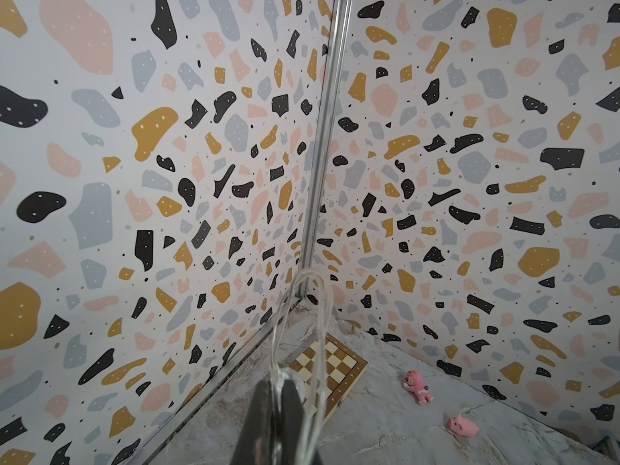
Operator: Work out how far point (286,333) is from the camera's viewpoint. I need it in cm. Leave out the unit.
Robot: 70.9
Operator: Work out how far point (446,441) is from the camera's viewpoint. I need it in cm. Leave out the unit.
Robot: 54.0
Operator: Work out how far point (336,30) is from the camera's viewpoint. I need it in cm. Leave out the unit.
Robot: 59.5
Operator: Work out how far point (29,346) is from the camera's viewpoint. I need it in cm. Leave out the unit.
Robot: 24.6
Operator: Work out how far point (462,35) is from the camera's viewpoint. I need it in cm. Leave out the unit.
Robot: 53.5
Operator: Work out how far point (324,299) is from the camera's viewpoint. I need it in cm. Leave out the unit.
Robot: 83.3
